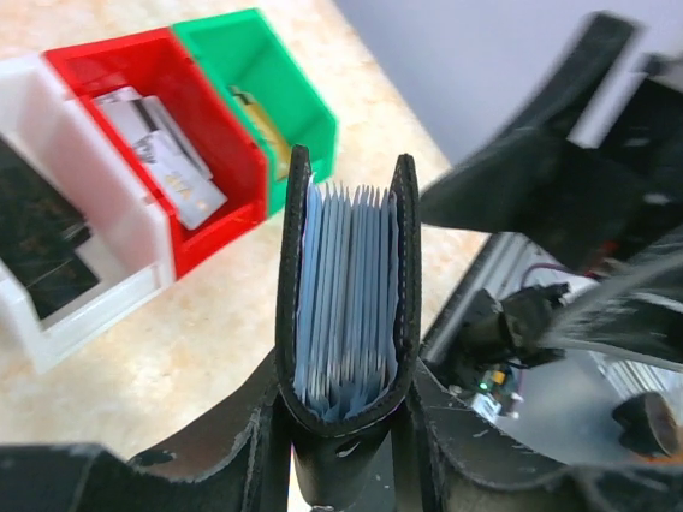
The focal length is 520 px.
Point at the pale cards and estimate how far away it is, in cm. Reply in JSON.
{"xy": [161, 156], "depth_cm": 45.3}
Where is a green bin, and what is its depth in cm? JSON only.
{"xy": [281, 84], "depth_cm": 54.6}
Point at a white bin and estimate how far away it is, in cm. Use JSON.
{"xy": [83, 319], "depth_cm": 34.9}
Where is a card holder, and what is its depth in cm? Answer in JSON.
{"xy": [346, 301], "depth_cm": 11.0}
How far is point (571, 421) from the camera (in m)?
0.780
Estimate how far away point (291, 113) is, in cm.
55.9
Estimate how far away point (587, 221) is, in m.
0.229
